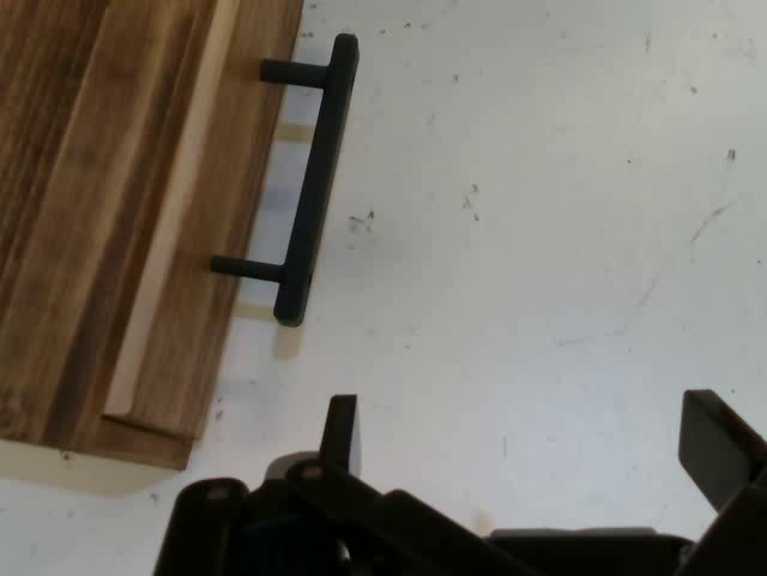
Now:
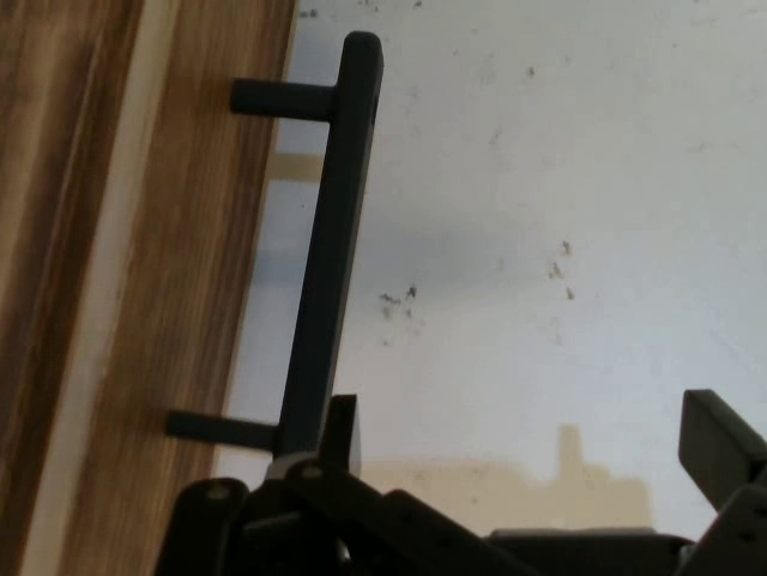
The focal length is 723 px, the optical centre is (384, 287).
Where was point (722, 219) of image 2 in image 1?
[575, 173]
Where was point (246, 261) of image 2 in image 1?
[258, 189]
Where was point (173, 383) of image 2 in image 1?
[214, 241]
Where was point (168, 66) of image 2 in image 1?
[231, 37]
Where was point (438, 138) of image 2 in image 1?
[392, 117]
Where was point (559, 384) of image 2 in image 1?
[466, 274]
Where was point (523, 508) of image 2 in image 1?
[439, 352]
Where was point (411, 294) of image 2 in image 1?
[370, 216]
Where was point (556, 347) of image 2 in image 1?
[465, 251]
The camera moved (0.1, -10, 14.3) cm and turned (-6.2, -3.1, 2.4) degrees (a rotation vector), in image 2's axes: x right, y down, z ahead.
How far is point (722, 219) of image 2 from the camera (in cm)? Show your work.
In image 1: (575, 173)
Lens distortion: small
With the camera's turn undone = (575, 173) rotated by (6.2, 3.1, -2.4) degrees = (616, 79)
Parallax in y = 79 − 219 = -140 px
Pixels from centre = 79 − 287 = -208 px
Depth = (focal length × move down − pixels from centre × move ahead) / parallax = (723 × (-10) − (-208) × 14.3) / (-140) = (-7230 − (-2974.4)) / (-140) = -4255.6 / (-140) = 30.4 cm
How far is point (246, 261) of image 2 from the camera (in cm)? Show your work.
In image 1: (258, 189)
Lens distortion: small
With the camera's turn undone = (258, 189) rotated by (6.2, 3.1, -2.4) degrees = (290, 114)
Parallax in y = 114 − 261 = -147 px
Pixels from centre = 114 − 287 = -173 px
Depth = (focal length × move down − pixels from centre × move ahead) / parallax = (723 × (-10) − (-173) × 14.3) / (-147) = (-7230 − (-2473.9)) / (-147) = -4756.1 / (-147) = 32.4 cm
